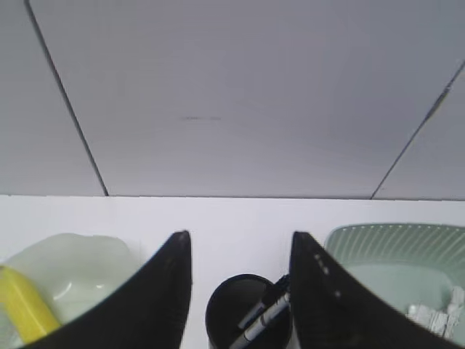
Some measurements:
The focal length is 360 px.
Operator: In gripper coordinates, how is the white scrap seen at (435, 315) offset from the fingertips, in millimeters?
Robot: right by 231 mm / down by 242 mm / forward by 229 mm
Operator: remaining gripper advance to the pen holder seen at (247, 313), in millimeters?
Robot: 188 mm
Operator: Side of the pen holder seen at (247, 313) with respect to the end effector: left or right?
Robot: right
Operator: Vertically, in the tool's frame, how far is it from the tool tip's line to the pen holder seen at (247, 313), in millimeters?
Robot: down by 202 mm
